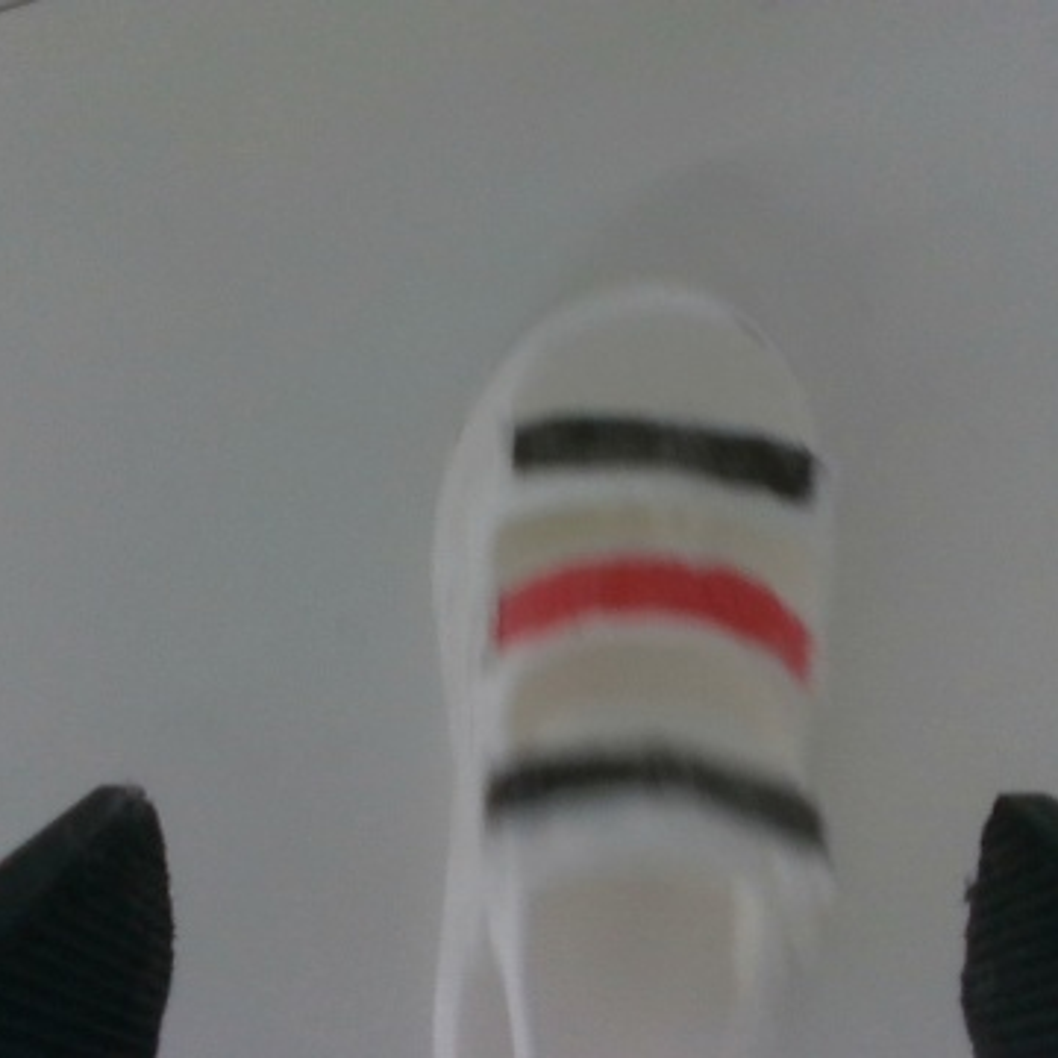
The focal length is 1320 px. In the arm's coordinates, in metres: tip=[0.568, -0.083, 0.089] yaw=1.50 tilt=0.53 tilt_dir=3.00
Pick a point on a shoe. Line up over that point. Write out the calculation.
Shoe: pixel (648, 662)
Where the gripper would land: (532, 861)
Error right in the picture ≈ 0.014 m
Error up in the picture ≈ 0.024 m
Picture right, in the arm's axes = (cos(yaw), sin(yaw)) = (cos(1.50), sin(1.50)) = (0.071, 0.997)
Picture up, in the arm's axes = (-sin(yaw), cos(yaw)) = (-0.997, 0.071)
Move = error right × picture right + error up × picture up = 0.014 × (0.071, 0.997) + 0.024 × (-0.997, 0.071) = (-0.023, 0.016) m
New position = tip + move = (0.568, -0.083) + (-0.023, 0.016) = (0.545, -0.067) m
Distance to move = √((-0.023)² + 0.016²) = 0.028 m
Lined up to begin with (within 0.02 m)? 0.028 ≥ 0.02, so no
